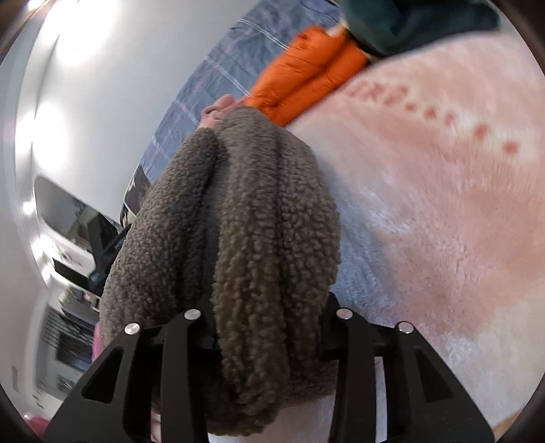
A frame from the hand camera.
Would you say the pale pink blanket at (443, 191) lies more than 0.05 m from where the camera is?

Yes.

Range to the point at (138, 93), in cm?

102

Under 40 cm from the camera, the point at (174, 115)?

No.

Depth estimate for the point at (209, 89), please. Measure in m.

0.94

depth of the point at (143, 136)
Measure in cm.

124

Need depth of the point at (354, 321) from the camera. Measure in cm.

7

